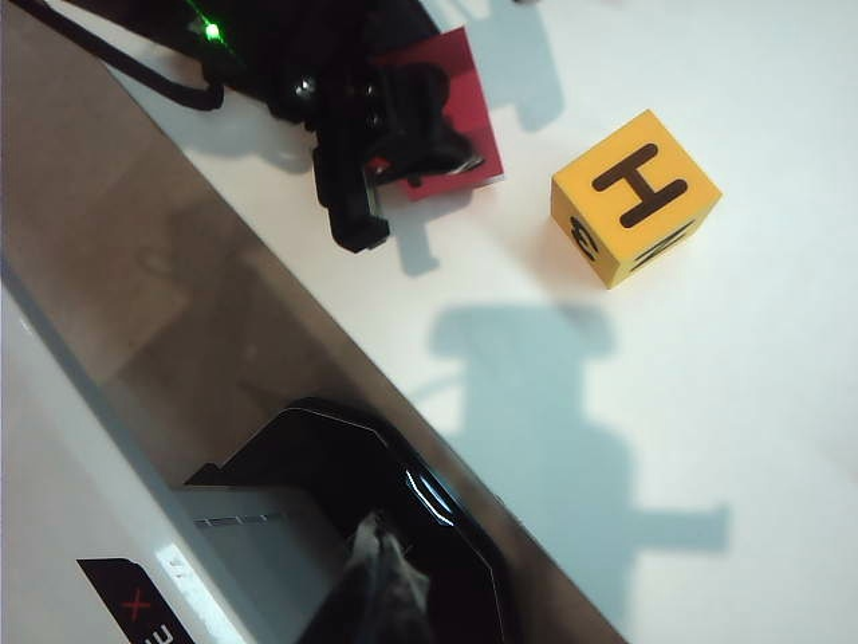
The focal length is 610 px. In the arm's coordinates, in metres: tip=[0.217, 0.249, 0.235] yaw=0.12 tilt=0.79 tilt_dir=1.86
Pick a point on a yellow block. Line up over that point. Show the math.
Yellow block: at (633, 197)
Going straight down, the gripper lands at: (492, 492)
Gap right in the image ≈ 0.063 m
Gap up in the image ≈ 0.125 m
Image right, in the arm's axes = (cos(yaw), sin(yaw)) = (cos(0.12), sin(0.12)) = (0.993, 0.120)
Image up, in the arm's axes = (-sin(yaw), cos(yaw)) = (-0.120, 0.993)
Move = gap right · image right + gap up · image up = 0.063 · (0.993, 0.120) + 0.125 · (-0.120, 0.993) = (0.048, 0.132) m
New position = tip + move = (0.217, 0.249) + (0.048, 0.132) = (0.265, 0.381) m
Distance to move = √(0.048² + 0.132²) = 0.140 m
Lined up to begin with (within 0.02 m)? 0.140 ≥ 0.02, so no
